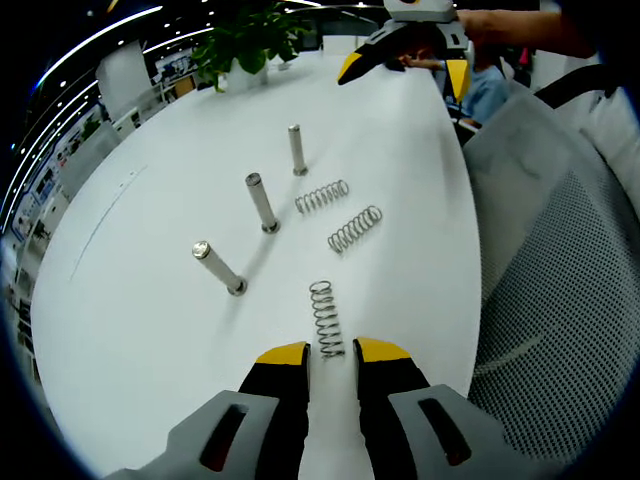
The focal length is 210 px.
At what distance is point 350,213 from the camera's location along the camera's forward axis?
19.6 centimetres

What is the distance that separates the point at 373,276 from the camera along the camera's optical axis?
0.161 meters

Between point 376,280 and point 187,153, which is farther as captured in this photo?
point 187,153

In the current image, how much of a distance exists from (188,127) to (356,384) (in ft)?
1.905

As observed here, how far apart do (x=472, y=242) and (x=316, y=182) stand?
0.174 metres

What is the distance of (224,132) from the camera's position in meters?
0.319

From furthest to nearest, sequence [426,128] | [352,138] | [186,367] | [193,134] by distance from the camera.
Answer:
[193,134]
[426,128]
[352,138]
[186,367]

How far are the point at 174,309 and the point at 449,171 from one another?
344 mm

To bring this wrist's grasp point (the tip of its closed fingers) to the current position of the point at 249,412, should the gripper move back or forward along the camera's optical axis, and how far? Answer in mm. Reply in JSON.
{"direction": "back", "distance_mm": 70}

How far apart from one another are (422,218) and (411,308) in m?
0.091

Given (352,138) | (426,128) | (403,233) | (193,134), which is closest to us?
(403,233)

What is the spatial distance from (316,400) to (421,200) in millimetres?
204

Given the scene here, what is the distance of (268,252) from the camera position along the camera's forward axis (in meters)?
0.176

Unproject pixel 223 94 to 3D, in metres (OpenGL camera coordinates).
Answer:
(-0.351, 0.503, -0.516)

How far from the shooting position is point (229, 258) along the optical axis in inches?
6.85

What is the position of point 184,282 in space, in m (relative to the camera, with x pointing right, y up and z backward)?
(-0.132, -0.035, -0.161)

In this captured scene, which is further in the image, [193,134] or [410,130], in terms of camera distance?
[193,134]

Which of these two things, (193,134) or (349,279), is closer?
(349,279)

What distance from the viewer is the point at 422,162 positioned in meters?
0.241

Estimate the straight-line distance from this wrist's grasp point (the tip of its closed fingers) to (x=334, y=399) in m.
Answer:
0.044

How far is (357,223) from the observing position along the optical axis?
0.618 feet

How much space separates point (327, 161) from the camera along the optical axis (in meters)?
0.242

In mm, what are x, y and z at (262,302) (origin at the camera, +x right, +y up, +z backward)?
(-50, -44, -152)

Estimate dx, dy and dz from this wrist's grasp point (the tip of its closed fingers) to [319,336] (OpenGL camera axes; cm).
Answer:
(-0.9, -0.5, -2.2)

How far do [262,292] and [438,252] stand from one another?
0.152 metres

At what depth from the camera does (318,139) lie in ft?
0.900

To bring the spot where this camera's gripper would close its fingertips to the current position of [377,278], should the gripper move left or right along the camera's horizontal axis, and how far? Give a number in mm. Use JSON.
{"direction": "right", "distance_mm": 35}
